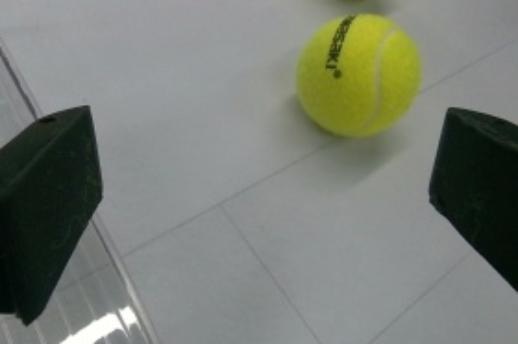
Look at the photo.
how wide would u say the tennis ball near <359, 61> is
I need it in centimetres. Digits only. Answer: 6
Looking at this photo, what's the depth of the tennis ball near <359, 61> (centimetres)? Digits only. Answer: 19
